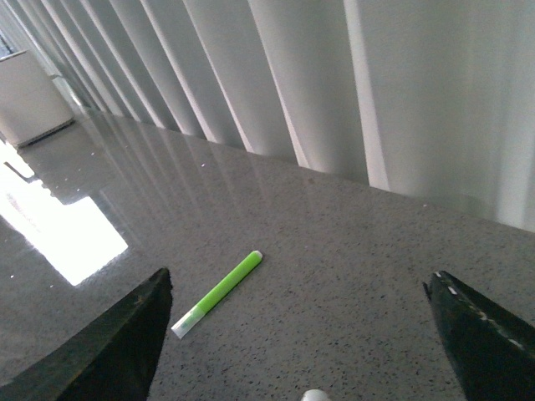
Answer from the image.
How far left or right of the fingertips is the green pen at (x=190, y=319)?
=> Left: 9.4 centimetres
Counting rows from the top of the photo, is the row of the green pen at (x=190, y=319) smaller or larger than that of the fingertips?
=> Larger
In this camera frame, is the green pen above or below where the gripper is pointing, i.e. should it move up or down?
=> Down
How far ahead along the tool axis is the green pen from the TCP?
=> 17.6 centimetres
